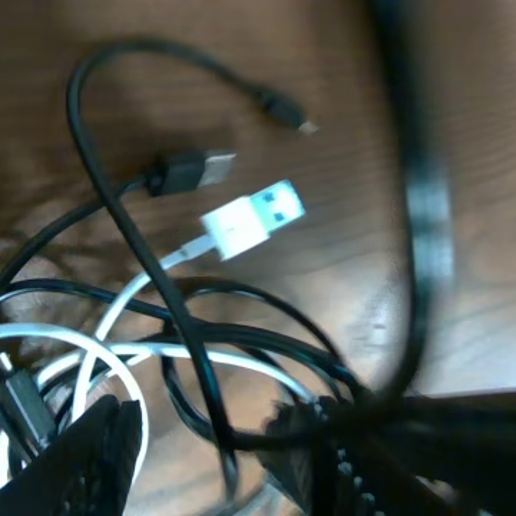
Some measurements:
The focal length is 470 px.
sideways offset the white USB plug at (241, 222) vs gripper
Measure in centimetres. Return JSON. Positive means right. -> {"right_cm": 0.9}
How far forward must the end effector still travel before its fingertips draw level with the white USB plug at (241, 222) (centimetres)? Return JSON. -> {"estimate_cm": 9.5}
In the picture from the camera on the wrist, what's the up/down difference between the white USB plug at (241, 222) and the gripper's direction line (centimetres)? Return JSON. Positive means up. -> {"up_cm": 0.6}
